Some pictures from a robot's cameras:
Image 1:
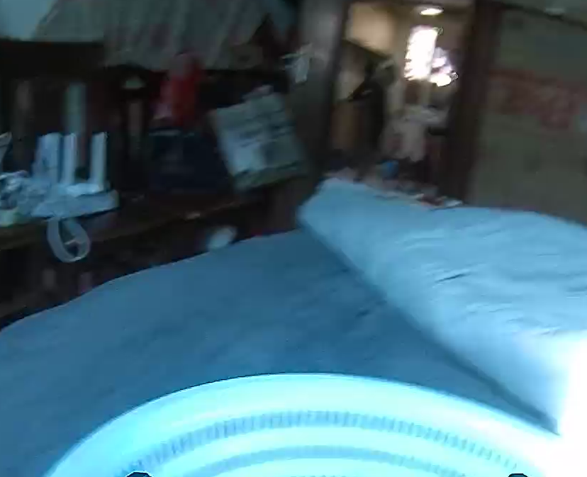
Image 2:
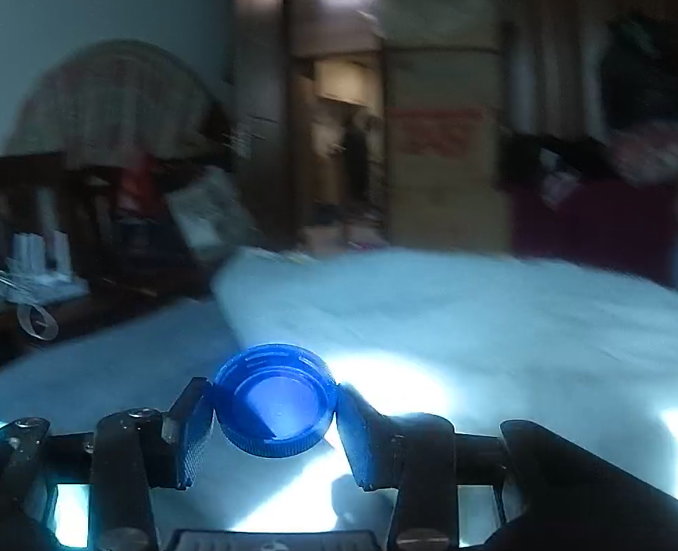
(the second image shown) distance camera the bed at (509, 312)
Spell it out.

seventy-six centimetres

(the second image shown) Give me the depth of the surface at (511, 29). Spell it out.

one hundred eighty-three centimetres

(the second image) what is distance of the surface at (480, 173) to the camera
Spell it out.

one hundred sixty-six centimetres

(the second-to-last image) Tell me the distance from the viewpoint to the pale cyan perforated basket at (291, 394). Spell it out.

thirty-six centimetres

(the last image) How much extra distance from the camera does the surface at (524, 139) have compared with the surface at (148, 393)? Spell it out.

one hundred one centimetres

